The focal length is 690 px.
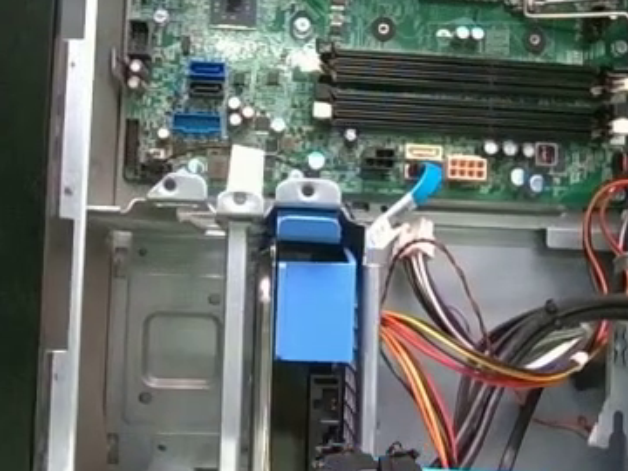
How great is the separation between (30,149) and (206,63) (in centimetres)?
16.5

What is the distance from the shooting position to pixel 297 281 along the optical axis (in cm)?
18.2

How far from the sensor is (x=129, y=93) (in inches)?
12.52

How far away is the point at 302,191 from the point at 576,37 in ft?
0.725

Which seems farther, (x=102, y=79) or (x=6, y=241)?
(x=102, y=79)

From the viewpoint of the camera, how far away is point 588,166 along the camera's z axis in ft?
1.106

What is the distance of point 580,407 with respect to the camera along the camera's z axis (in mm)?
348

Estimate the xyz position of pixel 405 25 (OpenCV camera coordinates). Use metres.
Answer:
(0.044, -0.101, 0.331)

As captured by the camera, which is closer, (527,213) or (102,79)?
(102,79)

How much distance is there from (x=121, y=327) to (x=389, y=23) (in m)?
0.194

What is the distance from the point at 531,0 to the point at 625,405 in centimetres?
19.3

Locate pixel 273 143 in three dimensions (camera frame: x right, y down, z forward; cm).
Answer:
(-1.9, -4.3, 32.3)

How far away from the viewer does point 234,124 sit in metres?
0.314

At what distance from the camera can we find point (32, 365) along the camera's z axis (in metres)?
0.161

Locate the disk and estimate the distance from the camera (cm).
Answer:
(316,396), 18.6 cm

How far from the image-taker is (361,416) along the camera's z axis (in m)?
0.190

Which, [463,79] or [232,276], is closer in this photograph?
[232,276]

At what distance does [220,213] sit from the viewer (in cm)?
18.0
